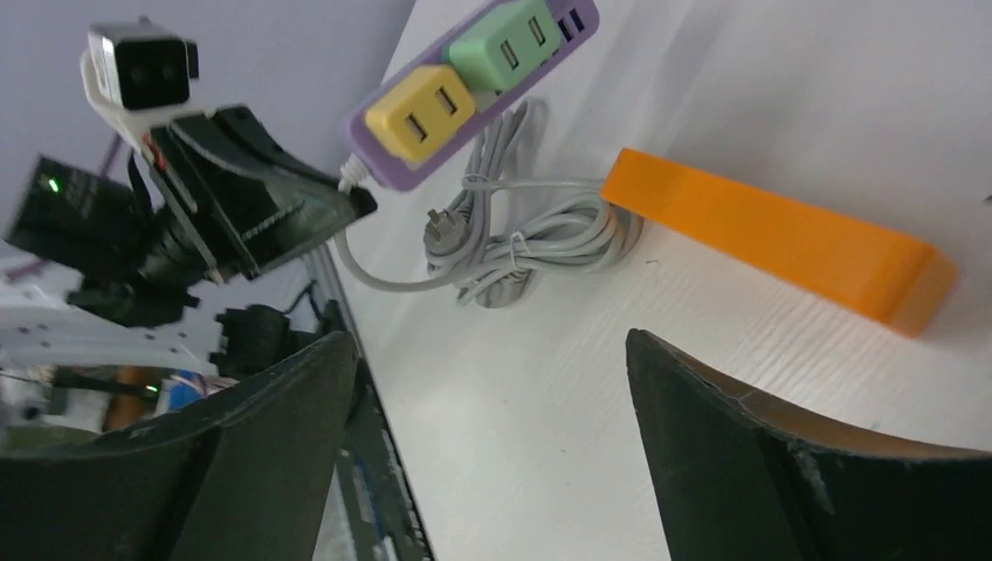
jaw tips to the teal plug at (511,40) forward along the approach axis (centimetres)	14.3
the orange power strip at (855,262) distance (gripper tips) (centimetres)	13.6
side shift to align with the yellow plug at (414,119) (centimetres)	left by 3.3
gripper approach distance the yellow plug at (414,119) (centimetres)	11.3
